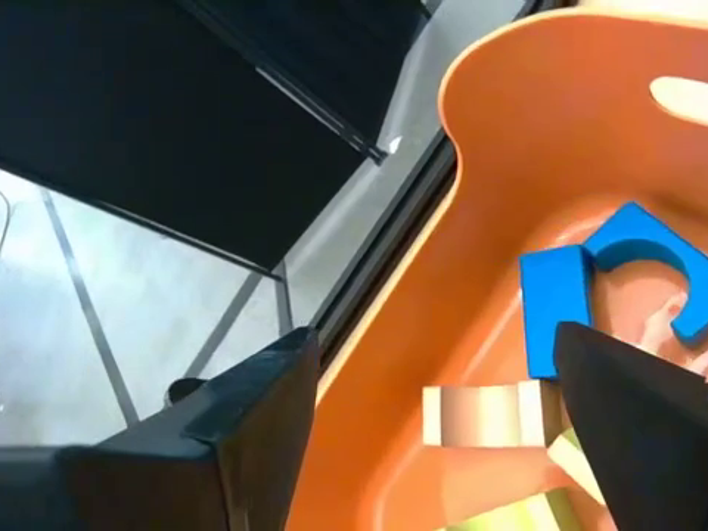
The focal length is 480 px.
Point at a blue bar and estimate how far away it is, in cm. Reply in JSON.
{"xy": [556, 307], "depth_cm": 21.7}
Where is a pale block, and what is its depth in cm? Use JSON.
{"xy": [481, 415], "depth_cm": 22.6}
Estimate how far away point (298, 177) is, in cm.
142.6
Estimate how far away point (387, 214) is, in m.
0.31
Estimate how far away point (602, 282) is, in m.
0.23
